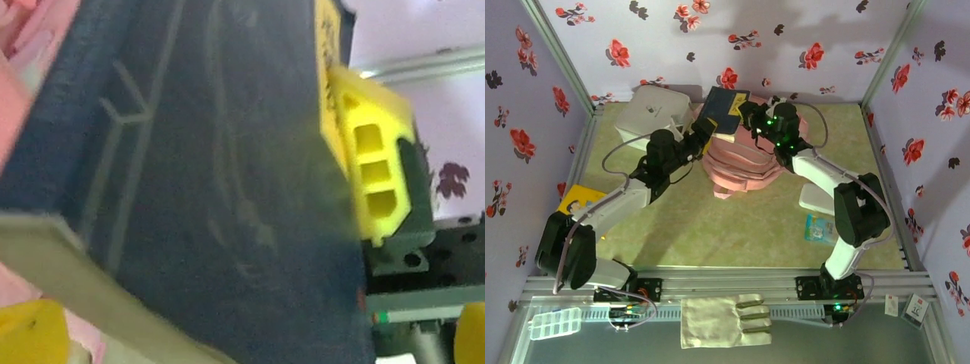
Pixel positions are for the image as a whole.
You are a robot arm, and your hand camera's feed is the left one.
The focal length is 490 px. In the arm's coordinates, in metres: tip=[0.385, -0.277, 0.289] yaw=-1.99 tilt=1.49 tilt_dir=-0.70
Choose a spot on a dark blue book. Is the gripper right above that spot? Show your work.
Dark blue book: at (193, 167)
Going straight down, the gripper lands at: (261, 295)
Error right in the image ≈ -0.038 m
Error up in the image ≈ 0.001 m
Image right, in the arm's axes = (cos(yaw), sin(yaw)) = (cos(-1.99), sin(-1.99)) = (-0.407, -0.913)
Image up, in the arm's axes = (-sin(yaw), cos(yaw)) = (0.913, -0.407)
Move = error right × image right + error up × image up = -0.038 × (-0.407, -0.913) + 0.001 × (0.913, -0.407) = (0.016, 0.034) m
New position = tip + move = (0.385, -0.277) + (0.016, 0.034) = (0.401, -0.243) m
Distance to move = √(0.016² + 0.034²) = 0.038 m
Lined up (within 0.02 m)? 0.038 ≥ 0.02, so no
